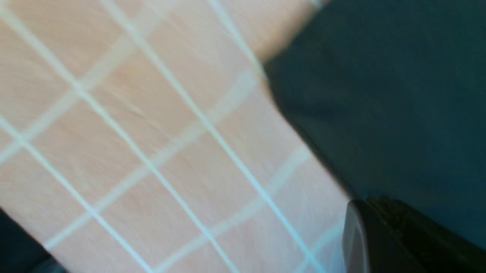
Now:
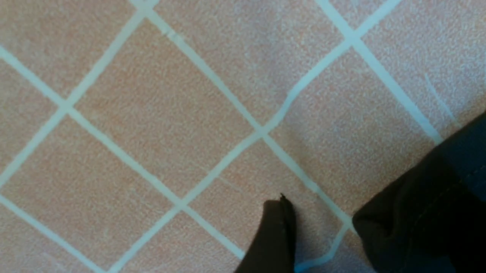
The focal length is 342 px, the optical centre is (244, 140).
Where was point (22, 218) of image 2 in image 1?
[24, 36]
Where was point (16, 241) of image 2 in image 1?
[14, 54]
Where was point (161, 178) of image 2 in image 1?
[131, 19]
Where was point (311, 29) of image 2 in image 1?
out of view
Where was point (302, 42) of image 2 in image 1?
out of view
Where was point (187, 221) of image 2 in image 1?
[146, 56]
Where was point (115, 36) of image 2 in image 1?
out of view
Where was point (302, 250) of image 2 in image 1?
on the gripper
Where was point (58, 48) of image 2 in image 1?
out of view
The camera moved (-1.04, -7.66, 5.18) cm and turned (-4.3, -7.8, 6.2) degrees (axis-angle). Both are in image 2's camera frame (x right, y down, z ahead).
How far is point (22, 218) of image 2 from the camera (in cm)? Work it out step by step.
In image 1: (24, 36)
Lens distortion: small
Without the rotation = (24, 36) rotated by (4.3, 7.8, -6.2) degrees = (70, 37)
Disparity in y = 37 - 218 = -181 px
Pixels from centre = 37 - 140 = -103 px
Depth = (focal length × move down - pixels from centre × move ahead) / disparity = (342 × (-7.66) - (-103) × 5.18) / (-181) = (-2619.72 - (-533.54)) / (-181) = -2086.18 / (-181) = 11.5 cm
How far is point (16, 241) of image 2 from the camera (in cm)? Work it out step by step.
In image 1: (14, 54)
Lens distortion: small
Without the rotation = (14, 54) rotated by (4.3, 7.8, -6.2) degrees = (64, 56)
Disparity in y = 56 - 241 = -185 px
Pixels from centre = 56 - 140 = -84 px
Depth = (focal length × move down - pixels from centre × move ahead) / disparity = (342 × (-7.66) - (-84) × 5.18) / (-185) = (-2619.72 - (-435.12)) / (-185) = -2184.6 / (-185) = 11.8 cm
